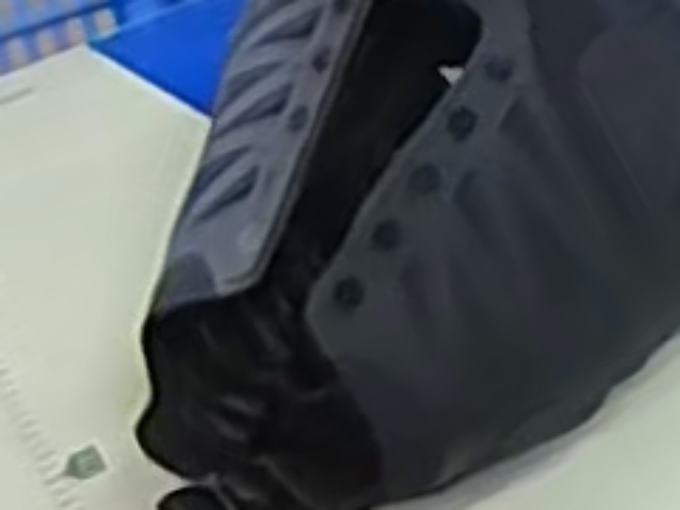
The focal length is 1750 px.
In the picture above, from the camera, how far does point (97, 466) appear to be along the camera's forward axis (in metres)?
0.559

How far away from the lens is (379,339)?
49.7cm

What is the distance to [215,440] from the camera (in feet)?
1.708

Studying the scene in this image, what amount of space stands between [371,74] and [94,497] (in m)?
0.158

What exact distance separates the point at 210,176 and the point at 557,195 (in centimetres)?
10.9

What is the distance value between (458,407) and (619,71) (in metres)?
0.107

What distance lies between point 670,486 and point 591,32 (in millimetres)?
154

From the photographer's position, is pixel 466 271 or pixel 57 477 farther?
pixel 57 477

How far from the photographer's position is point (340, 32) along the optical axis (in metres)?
0.512

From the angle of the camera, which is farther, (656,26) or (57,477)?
(57,477)

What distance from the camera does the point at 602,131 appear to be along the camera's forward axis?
1.574ft

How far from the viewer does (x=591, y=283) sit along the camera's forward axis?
19.51 inches

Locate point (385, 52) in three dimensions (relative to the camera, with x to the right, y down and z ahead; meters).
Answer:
(0.013, -0.059, 0.508)

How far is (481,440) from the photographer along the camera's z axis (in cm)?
51.2

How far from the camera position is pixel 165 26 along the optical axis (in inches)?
27.66

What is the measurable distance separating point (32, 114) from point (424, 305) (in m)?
0.246

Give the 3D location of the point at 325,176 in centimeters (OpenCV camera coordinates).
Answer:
(-0.4, -2.3, 51.4)

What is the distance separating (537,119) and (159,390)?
14.6 cm

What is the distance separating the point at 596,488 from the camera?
1.799ft

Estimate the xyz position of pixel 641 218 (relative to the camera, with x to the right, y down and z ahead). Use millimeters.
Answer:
(86, -10, 492)
